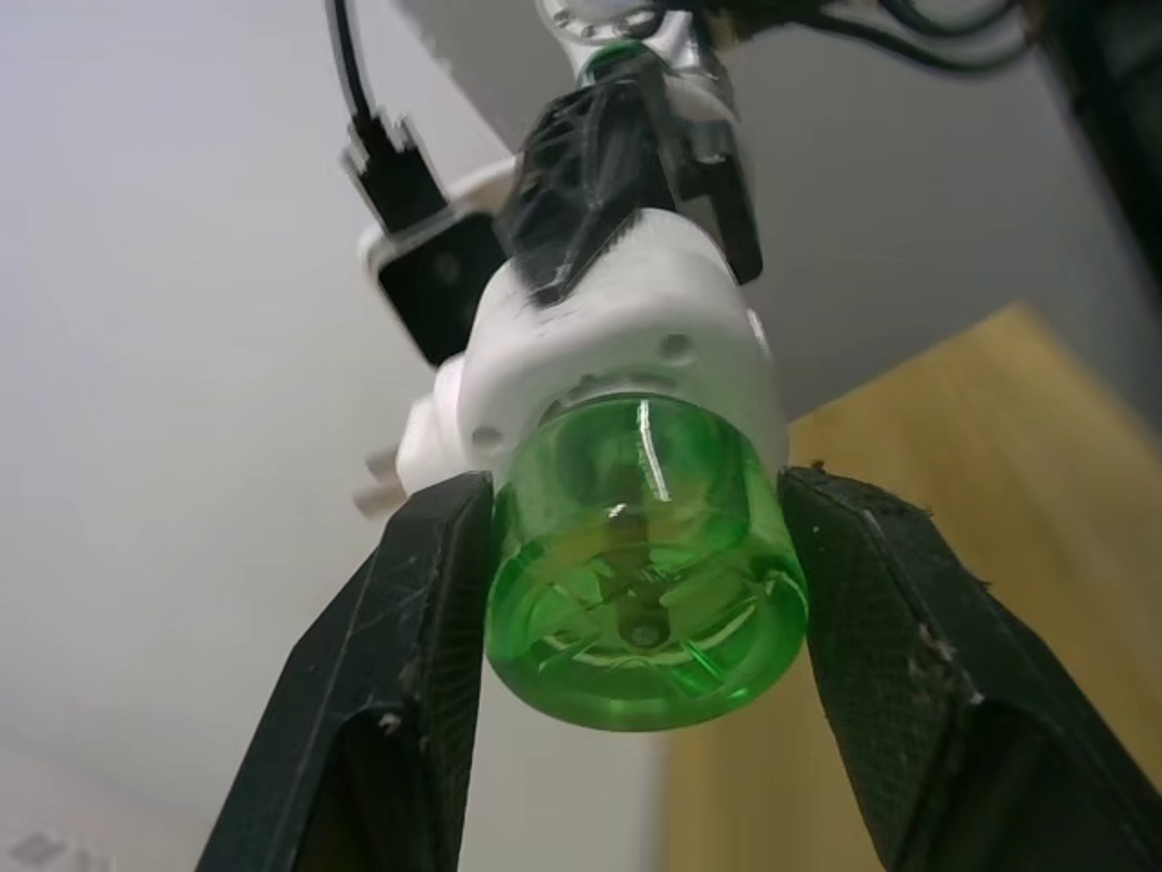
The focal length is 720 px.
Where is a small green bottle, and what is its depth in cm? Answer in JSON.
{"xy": [647, 607], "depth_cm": 9.2}
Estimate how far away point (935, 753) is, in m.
0.06
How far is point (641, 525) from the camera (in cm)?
8.6
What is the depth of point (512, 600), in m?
0.09
